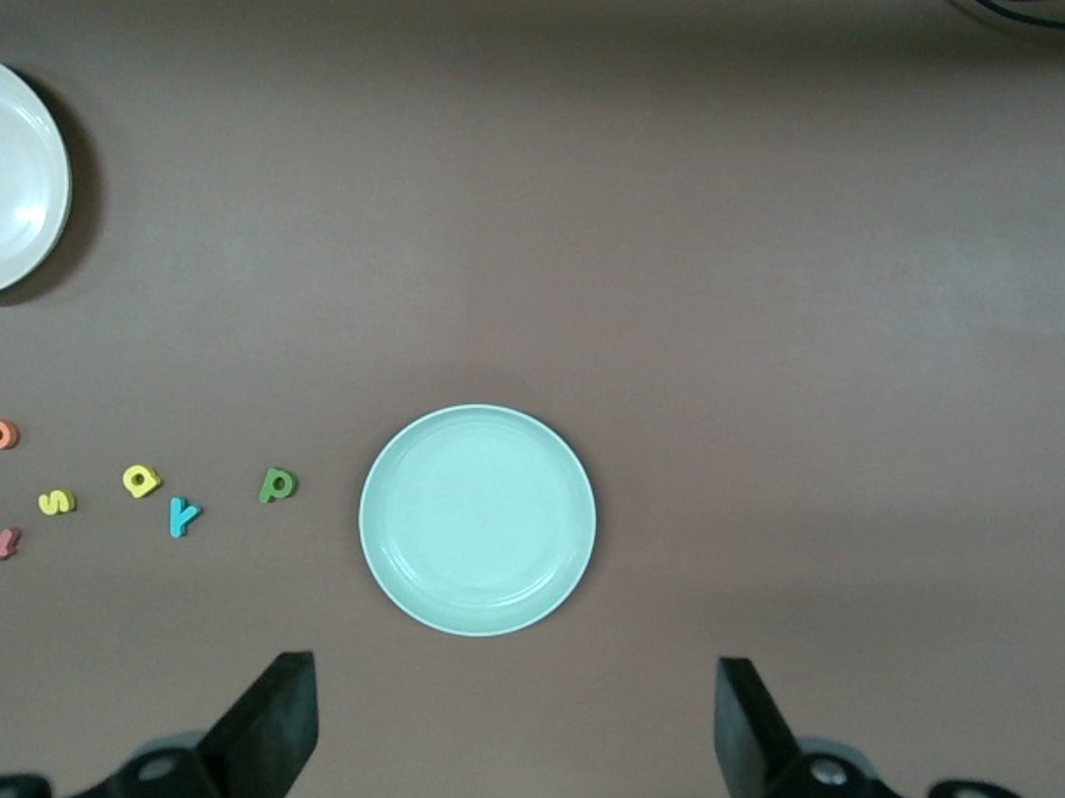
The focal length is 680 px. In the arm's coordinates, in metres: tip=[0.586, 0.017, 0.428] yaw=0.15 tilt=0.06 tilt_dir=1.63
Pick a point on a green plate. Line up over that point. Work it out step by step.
Green plate: at (478, 517)
Spot straight below the gripper: (547, 464)
Offset right in the picture ≈ -0.061 m
Offset up in the picture ≈ -0.046 m
Picture right, in the arm's axes = (cos(yaw), sin(yaw)) = (cos(0.15), sin(0.15)) = (0.989, 0.149)
Picture up, in the arm's axes = (-sin(yaw), cos(yaw)) = (-0.149, 0.989)
Move = offset right × picture right + offset up × picture up = -0.061 × (0.989, 0.149) + (-0.046) × (-0.149, 0.989) = (-0.053, -0.055) m
Goal = tip + move = (0.586, 0.017) + (-0.053, -0.055) = (0.533, -0.038) m
Distance to move = √((-0.053)² + (-0.055)²) = 0.076 m
Lined up before moving (within 0.02 m)? 0.076 ≥ 0.02, so no
